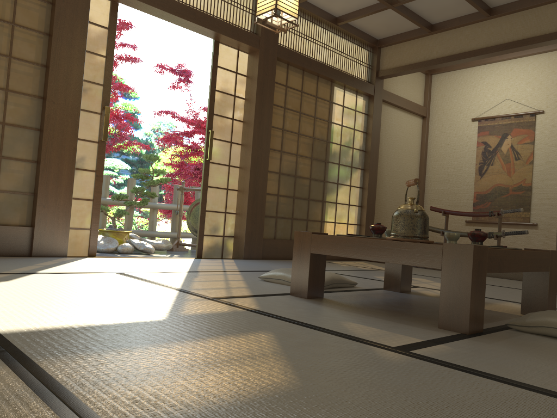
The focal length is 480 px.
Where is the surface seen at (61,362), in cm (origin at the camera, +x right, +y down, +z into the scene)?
(-52, 37, 116)

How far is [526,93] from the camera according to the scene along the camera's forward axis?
6443mm

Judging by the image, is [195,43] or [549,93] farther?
[195,43]

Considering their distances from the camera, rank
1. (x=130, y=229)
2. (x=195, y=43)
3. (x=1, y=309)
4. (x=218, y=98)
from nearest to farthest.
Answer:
(x=1, y=309), (x=218, y=98), (x=130, y=229), (x=195, y=43)

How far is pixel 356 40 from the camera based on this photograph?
20.8 ft

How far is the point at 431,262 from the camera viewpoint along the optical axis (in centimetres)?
202

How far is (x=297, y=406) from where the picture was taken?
3.24 ft

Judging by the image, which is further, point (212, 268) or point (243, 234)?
point (243, 234)

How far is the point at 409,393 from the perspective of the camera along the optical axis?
112 cm

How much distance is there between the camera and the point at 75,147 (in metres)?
3.84

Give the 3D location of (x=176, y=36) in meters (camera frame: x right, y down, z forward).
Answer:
(-2.39, -4.03, 11.30)

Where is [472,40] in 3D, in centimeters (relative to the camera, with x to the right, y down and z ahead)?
(226, -197, 562)

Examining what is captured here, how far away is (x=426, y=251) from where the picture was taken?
2.04 m

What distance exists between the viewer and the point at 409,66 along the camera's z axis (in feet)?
20.2

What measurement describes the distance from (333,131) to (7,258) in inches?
157

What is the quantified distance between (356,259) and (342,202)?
799 mm

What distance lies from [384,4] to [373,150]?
6.19 ft

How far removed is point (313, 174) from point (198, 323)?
428 centimetres

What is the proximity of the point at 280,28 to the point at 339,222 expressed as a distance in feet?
10.5

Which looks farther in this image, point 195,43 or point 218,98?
point 195,43

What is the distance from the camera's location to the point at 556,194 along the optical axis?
6.08m

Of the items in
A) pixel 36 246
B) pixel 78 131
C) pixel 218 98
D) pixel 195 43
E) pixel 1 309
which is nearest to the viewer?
pixel 1 309

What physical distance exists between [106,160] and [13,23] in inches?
281
